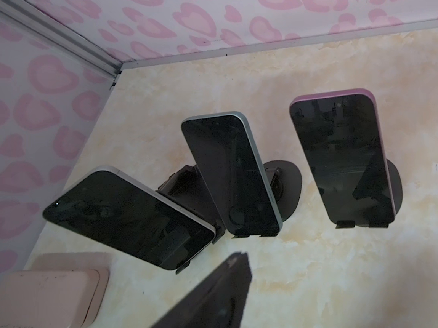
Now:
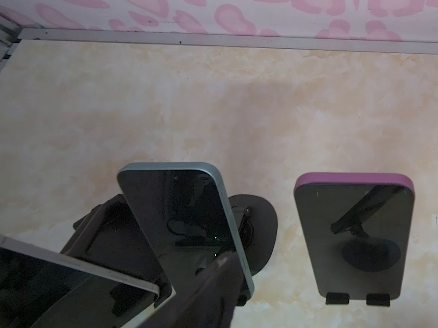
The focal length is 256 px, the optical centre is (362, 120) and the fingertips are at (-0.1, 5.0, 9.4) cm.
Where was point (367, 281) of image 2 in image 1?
[369, 211]
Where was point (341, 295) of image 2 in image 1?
[348, 221]
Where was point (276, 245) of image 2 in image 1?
[301, 197]
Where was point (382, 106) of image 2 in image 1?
[385, 78]
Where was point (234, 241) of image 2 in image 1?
[267, 192]
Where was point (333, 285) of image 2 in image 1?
[342, 214]
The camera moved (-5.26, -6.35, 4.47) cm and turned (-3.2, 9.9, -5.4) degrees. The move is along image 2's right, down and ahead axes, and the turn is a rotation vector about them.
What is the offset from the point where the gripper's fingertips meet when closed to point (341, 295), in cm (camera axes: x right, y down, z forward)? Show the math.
Match in image 1: (348, 221)
Lens distortion: small
Corrected for the turn = (348, 221) rotated by (3.2, -9.9, 5.4) degrees = (295, 203)
Disparity in y = 203 - 295 = -92 px
Pixels from centre = 203 - 120 = 83 px
Depth = (focal length · move down - pixels from centre · move ahead) / disparity = (256 · (-6.35) - 83 · 4.47) / (-92) = (-1625.6 - 371.01) / (-92) = -1996.61 / (-92) = 21.7 cm
Right of the camera ≈ -1.8 cm
Down from the camera ≈ 13.8 cm
Offset = (right, down, depth) - fingertips = (-1.8, 13.8, 21.7) - (-0.1, 5.0, 9.4) = (-1.7, 8.8, 12.3) cm
Between the fingers? no
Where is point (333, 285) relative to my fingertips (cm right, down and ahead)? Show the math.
Match in image 1: (342, 214)
Lens distortion: small
Corrected for the turn = (342, 214) rotated by (3.2, -9.9, 5.4) degrees = (289, 196)
Disparity in y = 196 - 285 = -89 px
Pixels from centre = 196 - 120 = 76 px
Depth = (focal length · move down - pixels from centre · move ahead) / disparity = (256 · (-6.35) - 76 · 4.47) / (-89) = (-1625.6 - 339.72) / (-89) = -1965.32 / (-89) = 22.1 cm
Right of the camera ≈ -2.5 cm
Down from the camera ≈ 13.3 cm
Offset = (right, down, depth) - fingertips = (-2.5, 13.3, 22.1) - (-0.1, 5.0, 9.4) = (-2.4, 8.3, 12.7) cm
Between the fingers? no
